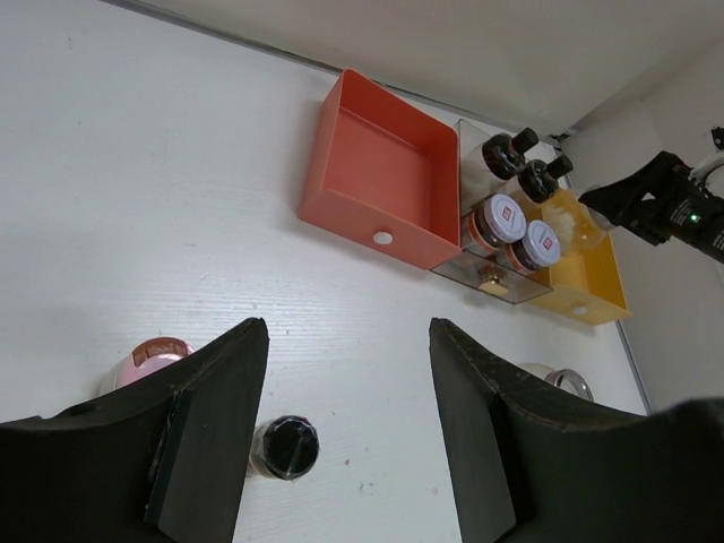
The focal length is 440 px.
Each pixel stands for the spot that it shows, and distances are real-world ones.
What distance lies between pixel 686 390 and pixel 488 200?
530mm

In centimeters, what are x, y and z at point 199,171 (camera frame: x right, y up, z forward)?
(-16.7, 10.8, 44.5)

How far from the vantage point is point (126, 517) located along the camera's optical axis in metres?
0.07

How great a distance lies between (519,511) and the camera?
0.225 feet

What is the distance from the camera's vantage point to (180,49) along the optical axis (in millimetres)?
487

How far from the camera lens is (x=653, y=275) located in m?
0.79

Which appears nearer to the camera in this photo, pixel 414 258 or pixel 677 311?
pixel 414 258

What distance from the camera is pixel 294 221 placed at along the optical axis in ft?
1.59

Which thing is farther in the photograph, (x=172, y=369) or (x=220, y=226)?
(x=220, y=226)

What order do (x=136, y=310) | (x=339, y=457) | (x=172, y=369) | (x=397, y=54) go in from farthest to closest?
(x=397, y=54) > (x=339, y=457) > (x=136, y=310) > (x=172, y=369)

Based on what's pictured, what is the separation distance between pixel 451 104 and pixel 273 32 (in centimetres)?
33.5

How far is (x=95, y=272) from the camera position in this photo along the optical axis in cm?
36.2

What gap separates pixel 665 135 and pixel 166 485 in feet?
3.21

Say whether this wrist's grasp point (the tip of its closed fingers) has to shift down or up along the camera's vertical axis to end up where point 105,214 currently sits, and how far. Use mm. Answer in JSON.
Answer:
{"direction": "up", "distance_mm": 72}

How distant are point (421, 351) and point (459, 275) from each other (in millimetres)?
121

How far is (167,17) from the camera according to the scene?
0.49 meters

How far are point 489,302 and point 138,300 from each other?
43.3cm

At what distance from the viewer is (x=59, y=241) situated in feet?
1.17

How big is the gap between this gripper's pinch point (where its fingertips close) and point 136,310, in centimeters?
28.7

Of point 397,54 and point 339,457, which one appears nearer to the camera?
point 339,457

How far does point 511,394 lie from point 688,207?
566 millimetres

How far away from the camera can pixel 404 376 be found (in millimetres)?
489

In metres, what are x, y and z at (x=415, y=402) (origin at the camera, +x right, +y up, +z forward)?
(0.055, -0.136, 0.485)

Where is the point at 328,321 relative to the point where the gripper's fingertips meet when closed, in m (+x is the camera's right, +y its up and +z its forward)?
(-0.032, -0.030, 0.314)

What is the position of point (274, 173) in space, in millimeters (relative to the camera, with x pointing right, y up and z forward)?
(-101, 116, 494)

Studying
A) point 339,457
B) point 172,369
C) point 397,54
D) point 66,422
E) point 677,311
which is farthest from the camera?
point 677,311

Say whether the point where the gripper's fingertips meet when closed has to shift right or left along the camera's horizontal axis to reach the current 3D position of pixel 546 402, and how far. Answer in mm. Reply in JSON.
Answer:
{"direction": "right", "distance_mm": 37}
